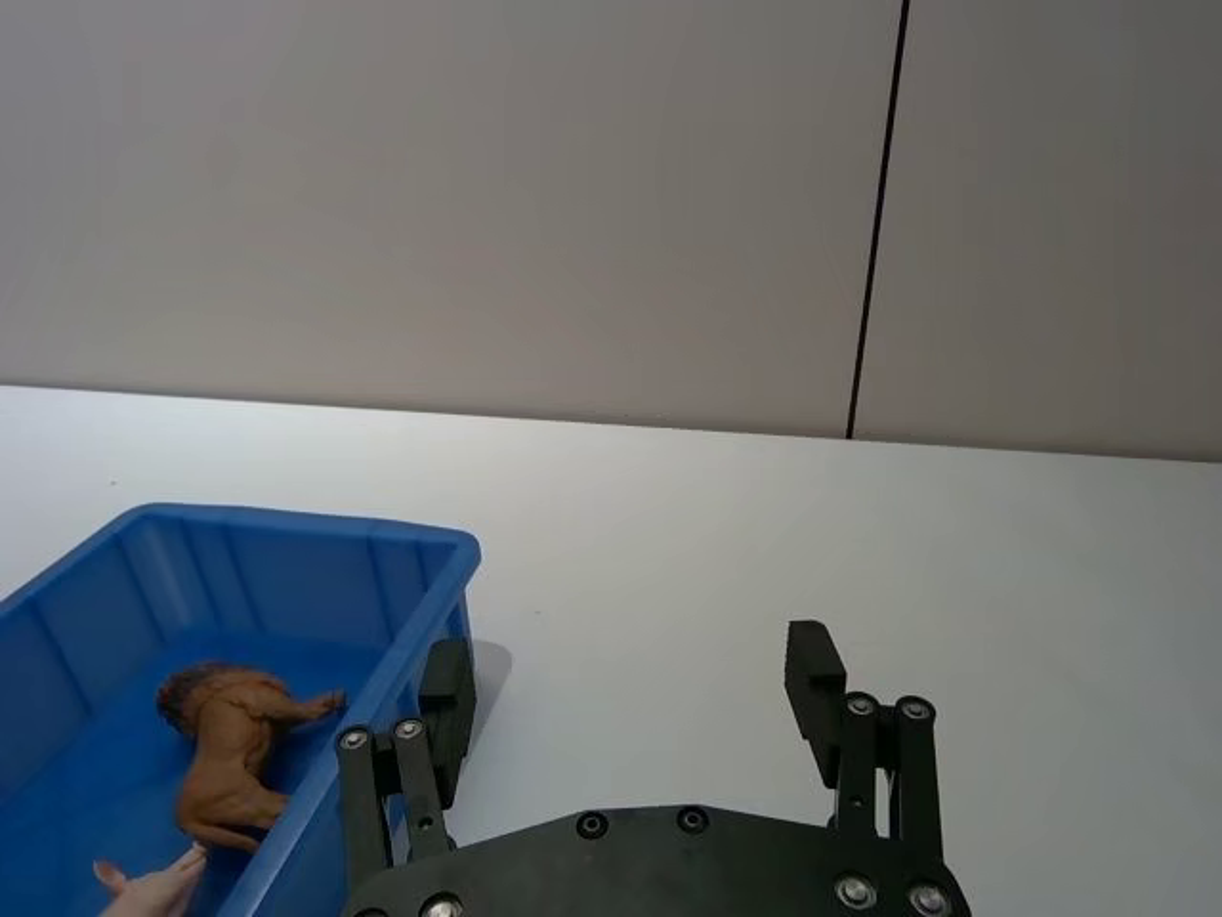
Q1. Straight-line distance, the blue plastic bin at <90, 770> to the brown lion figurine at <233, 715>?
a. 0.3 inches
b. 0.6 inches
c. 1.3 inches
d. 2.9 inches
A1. d

